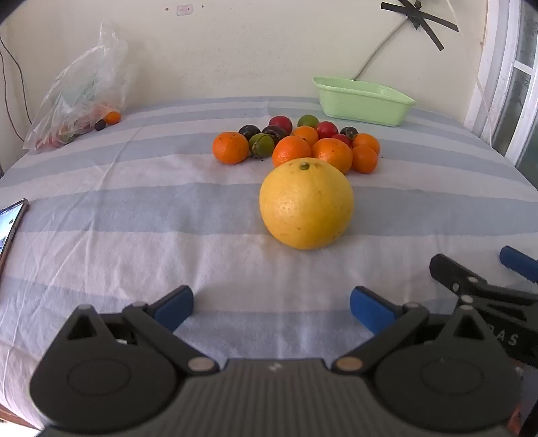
> A robot must reject the incorrect claim about distance to the camera. Which does it reject: the orange at pixel x=331, y=151 is nearer or the yellow fruit at pixel x=305, y=196 is nearer?
the orange is nearer
> Were the two exactly the same model, which would appear bigger in this gripper's view, the orange at pixel x=331, y=151 or the yellow fruit at pixel x=305, y=196?
the yellow fruit
